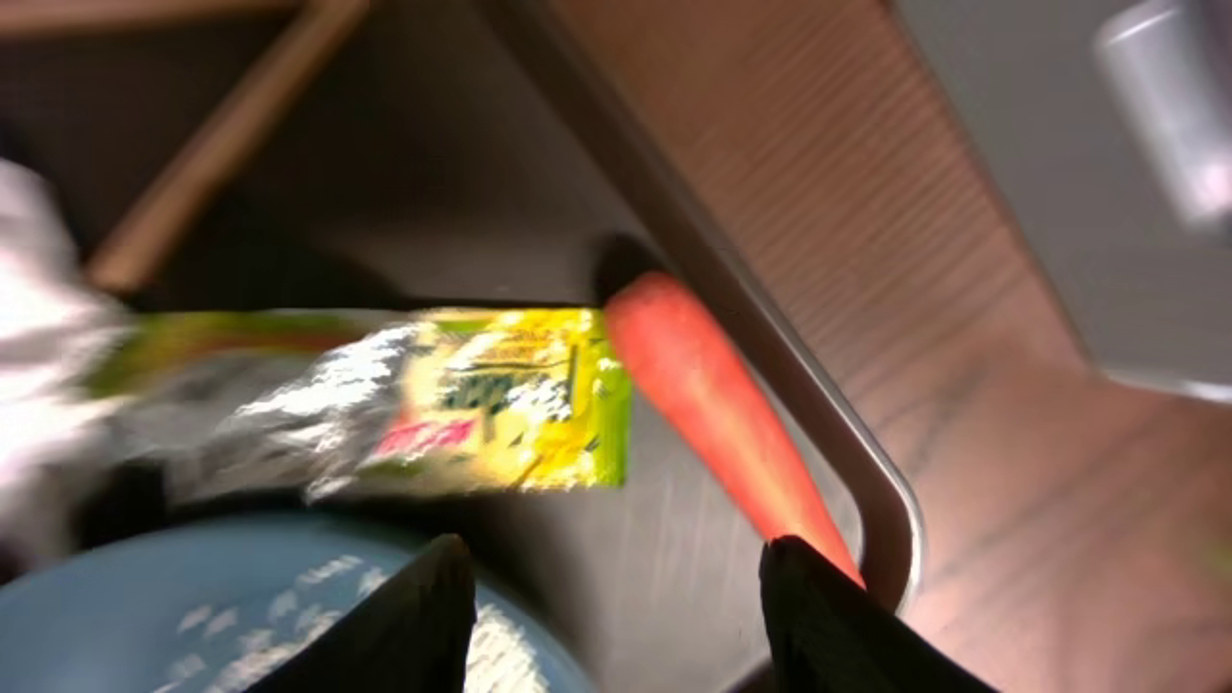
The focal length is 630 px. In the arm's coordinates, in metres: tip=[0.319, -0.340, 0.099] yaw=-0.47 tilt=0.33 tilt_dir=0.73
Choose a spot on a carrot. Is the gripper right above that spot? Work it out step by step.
Carrot: pixel (674, 347)
Spot straight below the gripper: (577, 408)
Gap right in the picture: about 0.026 m
Gap up in the picture: about 0.022 m
Picture right, in the arm's axes = (cos(yaw), sin(yaw)) = (cos(-0.47), sin(-0.47)) = (0.892, -0.453)
Picture up, in the arm's axes = (-sin(yaw), cos(yaw)) = (0.453, 0.892)
Move = gap right * picture right + gap up * picture up = 0.026 * (0.892, -0.453) + 0.022 * (0.453, 0.892) = (0.033, 0.008) m
Goal = tip + move = (0.319, -0.340) + (0.033, 0.008) = (0.352, -0.332) m
Distance to move = sqrt(0.033^2 + 0.008^2) = 0.034 m
Lined up (within 0.02 m)? 0.034 >= 0.02, so no
